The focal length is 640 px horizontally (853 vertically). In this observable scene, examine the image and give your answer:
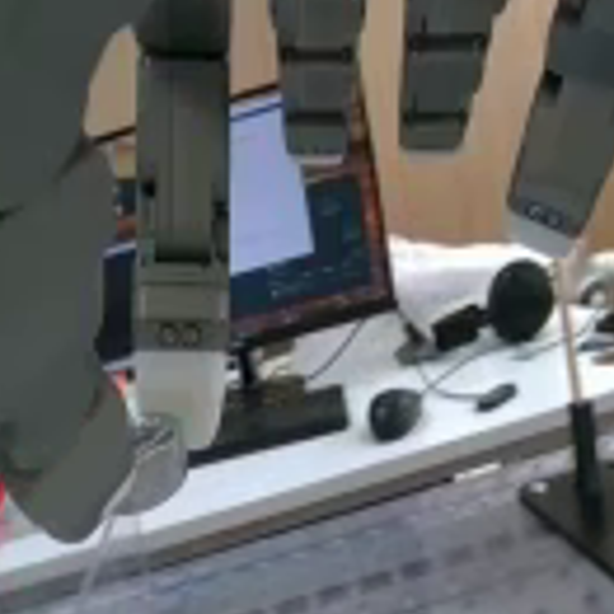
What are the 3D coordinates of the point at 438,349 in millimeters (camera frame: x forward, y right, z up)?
(1099, 220, -55)

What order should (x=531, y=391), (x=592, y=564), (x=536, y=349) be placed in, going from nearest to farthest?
(x=592, y=564), (x=531, y=391), (x=536, y=349)

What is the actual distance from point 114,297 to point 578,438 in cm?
84.8

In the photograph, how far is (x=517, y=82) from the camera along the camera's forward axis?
2.661m

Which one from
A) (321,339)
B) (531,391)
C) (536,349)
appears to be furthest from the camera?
(321,339)

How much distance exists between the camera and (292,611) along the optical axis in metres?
0.342

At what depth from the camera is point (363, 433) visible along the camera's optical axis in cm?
83.1

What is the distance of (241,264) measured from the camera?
1.069 metres

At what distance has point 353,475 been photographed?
0.718 meters

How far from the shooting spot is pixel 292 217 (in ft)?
3.518

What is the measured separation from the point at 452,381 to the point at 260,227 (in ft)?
1.197

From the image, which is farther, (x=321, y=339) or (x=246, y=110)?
(x=321, y=339)

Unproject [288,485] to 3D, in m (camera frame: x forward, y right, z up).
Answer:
(0.719, -0.022, -0.152)

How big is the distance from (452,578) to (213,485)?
47.9 cm

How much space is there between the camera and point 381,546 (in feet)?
1.274

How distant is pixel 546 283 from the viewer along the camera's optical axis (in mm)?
1054

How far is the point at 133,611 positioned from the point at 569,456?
301 mm

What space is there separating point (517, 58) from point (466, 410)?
212.2 centimetres

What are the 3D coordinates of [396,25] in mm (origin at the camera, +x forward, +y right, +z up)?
(2577, 342, 820)

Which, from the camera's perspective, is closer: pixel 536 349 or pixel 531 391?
pixel 531 391

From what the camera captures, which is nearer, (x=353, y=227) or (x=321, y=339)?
(x=353, y=227)

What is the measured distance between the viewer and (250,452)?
33.83 inches

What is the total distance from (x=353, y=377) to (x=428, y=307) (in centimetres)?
17.2
